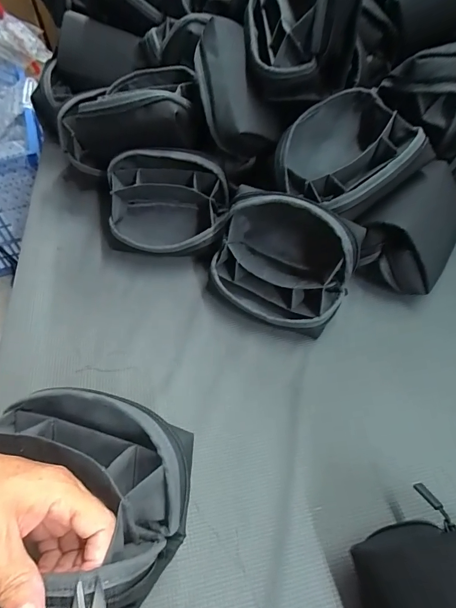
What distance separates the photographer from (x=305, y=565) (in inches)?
11.83

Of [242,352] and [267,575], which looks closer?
[267,575]

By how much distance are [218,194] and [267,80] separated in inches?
6.05

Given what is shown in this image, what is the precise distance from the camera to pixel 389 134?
1.508 ft

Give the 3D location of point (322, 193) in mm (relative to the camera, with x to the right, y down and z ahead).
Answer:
(122, -142, 462)

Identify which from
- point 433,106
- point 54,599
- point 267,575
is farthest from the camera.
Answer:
point 433,106

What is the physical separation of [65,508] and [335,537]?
0.786 ft

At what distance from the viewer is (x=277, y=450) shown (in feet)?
1.155

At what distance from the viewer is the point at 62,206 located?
0.637 meters

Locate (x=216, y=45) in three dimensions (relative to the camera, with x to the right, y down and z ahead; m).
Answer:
(-0.014, -0.317, 0.446)

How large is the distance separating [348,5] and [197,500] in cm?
51.4

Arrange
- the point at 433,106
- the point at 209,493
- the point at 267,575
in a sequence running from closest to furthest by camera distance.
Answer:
1. the point at 267,575
2. the point at 209,493
3. the point at 433,106

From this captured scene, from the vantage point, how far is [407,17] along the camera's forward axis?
607 millimetres

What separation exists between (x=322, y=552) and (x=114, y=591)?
196 mm

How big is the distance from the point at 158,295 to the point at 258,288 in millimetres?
138

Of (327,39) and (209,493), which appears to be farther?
(327,39)

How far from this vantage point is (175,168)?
50.4 centimetres

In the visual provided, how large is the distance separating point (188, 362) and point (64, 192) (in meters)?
0.446

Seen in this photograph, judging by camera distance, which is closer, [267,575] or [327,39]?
[267,575]

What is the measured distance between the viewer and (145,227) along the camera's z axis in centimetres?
54.5

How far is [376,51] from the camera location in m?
0.608

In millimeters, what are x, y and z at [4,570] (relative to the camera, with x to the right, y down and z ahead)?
(-114, 136, 177)

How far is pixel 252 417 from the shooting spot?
1.214 feet
